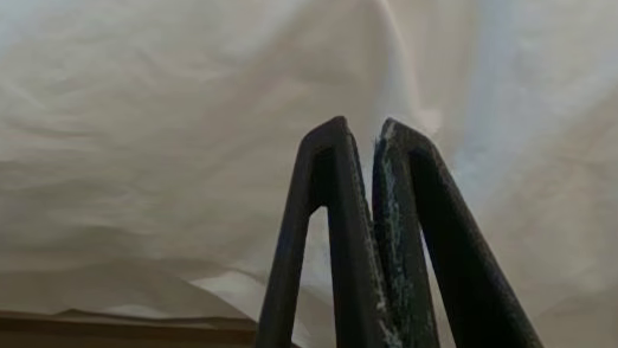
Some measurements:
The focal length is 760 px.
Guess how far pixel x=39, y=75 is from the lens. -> about 33.3 cm
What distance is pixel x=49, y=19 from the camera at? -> about 33.1 cm
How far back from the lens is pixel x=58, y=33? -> about 33.0 cm
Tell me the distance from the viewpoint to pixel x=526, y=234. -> about 33.5 cm
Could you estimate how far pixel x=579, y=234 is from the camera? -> about 33.6 cm
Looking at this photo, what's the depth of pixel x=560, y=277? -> about 34.2 cm
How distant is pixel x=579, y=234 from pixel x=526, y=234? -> about 2.4 cm
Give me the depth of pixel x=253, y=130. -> about 34.0 cm
